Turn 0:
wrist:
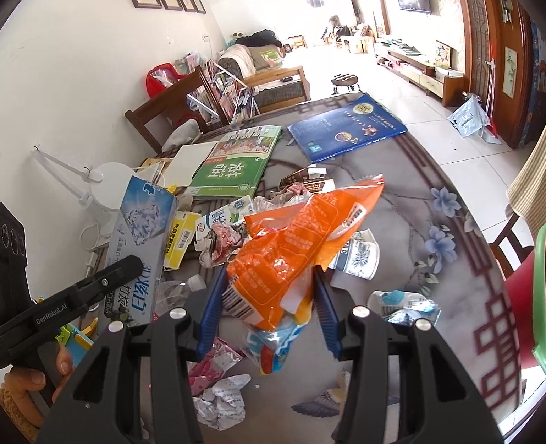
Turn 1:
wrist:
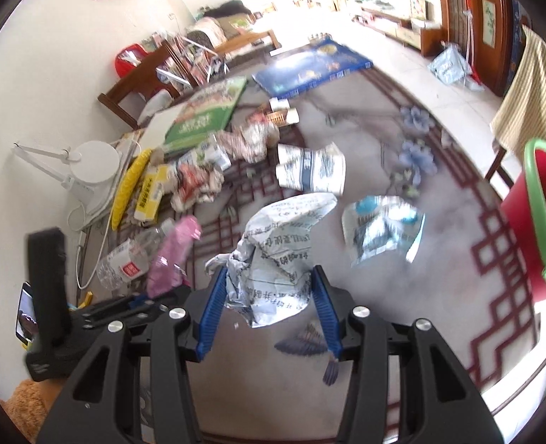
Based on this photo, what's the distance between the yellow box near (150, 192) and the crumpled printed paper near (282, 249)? 354 millimeters
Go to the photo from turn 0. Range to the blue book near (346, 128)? 460 millimeters
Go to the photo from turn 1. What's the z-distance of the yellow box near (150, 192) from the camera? 363 millimeters
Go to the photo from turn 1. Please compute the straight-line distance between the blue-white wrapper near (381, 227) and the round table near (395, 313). 90 millimeters
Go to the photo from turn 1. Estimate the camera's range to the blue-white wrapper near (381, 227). 200 millimeters
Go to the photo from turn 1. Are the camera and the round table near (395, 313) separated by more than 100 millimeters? Yes
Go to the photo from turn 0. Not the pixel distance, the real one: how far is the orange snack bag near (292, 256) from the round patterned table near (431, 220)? 294 millimeters
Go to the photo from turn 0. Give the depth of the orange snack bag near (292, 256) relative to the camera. 104 millimeters
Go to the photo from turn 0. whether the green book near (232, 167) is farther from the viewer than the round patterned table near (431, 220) Yes
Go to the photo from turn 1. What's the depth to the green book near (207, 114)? 447 millimeters
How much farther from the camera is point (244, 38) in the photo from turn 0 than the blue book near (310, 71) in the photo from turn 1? 1986 millimeters
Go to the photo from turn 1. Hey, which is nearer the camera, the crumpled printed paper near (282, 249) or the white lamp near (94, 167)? The crumpled printed paper
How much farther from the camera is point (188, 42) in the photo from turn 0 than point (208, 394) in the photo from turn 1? 1103 millimeters
